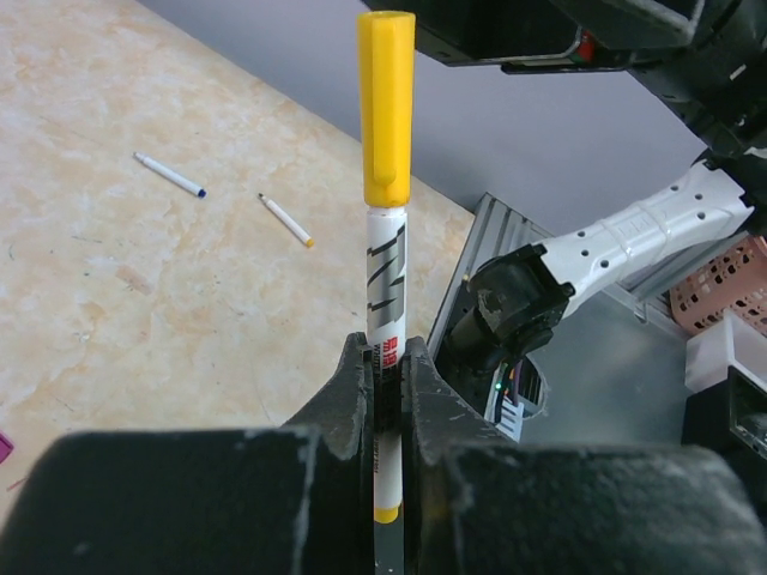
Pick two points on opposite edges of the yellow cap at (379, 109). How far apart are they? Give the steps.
Physical size ≈ 1.1 cm
Edges: (361, 109), (411, 109)
Apparent size = 411 - 361 = 50 px
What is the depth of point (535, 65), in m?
0.156
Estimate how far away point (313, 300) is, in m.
0.487
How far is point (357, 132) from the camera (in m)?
0.726
